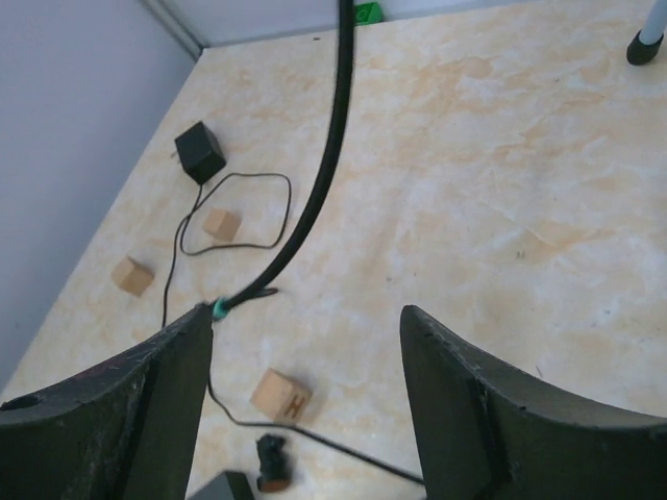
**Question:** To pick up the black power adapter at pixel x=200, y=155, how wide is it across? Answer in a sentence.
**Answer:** Width-wise, the black power adapter at pixel x=200, y=155 comes in at 5.1 cm.

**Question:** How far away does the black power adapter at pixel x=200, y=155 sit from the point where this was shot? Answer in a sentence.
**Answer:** The black power adapter at pixel x=200, y=155 appears at a camera distance of 53.2 cm.

